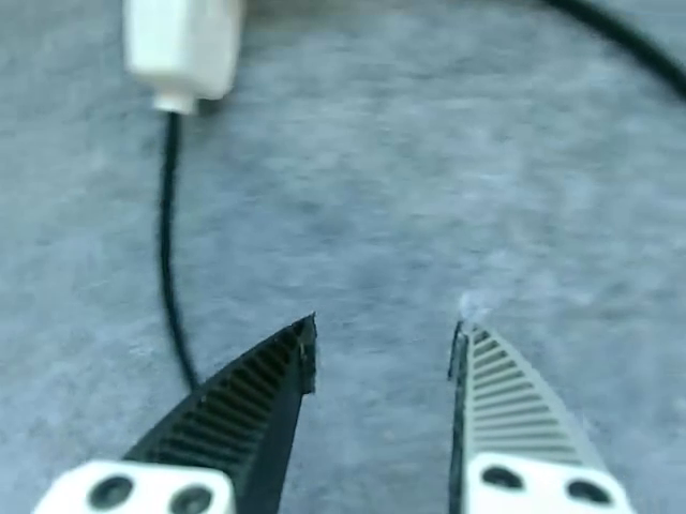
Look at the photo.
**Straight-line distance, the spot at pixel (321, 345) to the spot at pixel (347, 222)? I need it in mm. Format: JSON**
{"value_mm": 41}

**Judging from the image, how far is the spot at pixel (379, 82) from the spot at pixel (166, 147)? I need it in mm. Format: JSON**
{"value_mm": 80}

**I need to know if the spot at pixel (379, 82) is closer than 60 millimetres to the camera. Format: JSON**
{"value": false}

